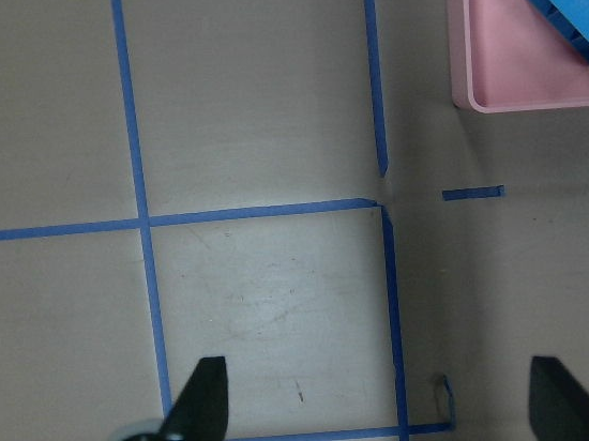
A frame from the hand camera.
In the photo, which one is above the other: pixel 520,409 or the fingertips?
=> the fingertips
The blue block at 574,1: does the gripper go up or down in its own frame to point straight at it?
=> up
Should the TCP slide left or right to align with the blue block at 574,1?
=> right
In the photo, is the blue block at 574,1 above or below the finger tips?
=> above
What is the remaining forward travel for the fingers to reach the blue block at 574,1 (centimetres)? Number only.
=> 29.5
